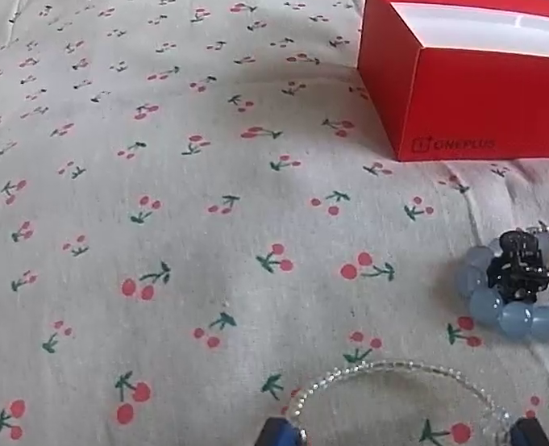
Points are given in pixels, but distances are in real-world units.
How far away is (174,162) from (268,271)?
7.3 cm

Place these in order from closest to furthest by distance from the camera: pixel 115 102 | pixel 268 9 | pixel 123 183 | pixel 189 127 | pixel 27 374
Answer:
pixel 27 374 → pixel 123 183 → pixel 189 127 → pixel 115 102 → pixel 268 9

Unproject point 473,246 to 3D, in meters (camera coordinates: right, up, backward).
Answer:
(0.073, -0.008, -0.172)

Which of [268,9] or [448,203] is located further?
[268,9]

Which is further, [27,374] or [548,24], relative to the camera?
[548,24]

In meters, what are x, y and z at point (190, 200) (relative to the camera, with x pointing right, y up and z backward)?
(-0.033, 0.009, -0.196)

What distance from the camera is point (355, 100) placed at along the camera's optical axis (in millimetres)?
244

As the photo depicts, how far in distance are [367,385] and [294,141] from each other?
0.116 metres

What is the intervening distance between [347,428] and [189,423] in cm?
4.7

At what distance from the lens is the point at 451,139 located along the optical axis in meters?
0.207

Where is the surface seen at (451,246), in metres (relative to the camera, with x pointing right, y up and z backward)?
(0.066, -0.008, -0.178)

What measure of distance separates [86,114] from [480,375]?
226 mm

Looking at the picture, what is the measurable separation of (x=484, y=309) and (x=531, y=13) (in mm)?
202

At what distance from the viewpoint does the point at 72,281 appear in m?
0.175

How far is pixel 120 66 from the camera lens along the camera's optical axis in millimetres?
289

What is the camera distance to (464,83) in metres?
0.187

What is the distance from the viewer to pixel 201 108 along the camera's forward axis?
9.49 inches

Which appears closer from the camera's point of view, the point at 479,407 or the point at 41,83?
the point at 479,407

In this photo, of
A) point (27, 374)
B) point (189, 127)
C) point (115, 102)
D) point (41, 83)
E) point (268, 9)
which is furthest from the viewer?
point (268, 9)

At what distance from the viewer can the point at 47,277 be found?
178 millimetres

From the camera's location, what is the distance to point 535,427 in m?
0.094

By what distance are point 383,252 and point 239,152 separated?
0.078m

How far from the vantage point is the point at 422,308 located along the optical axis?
159 millimetres
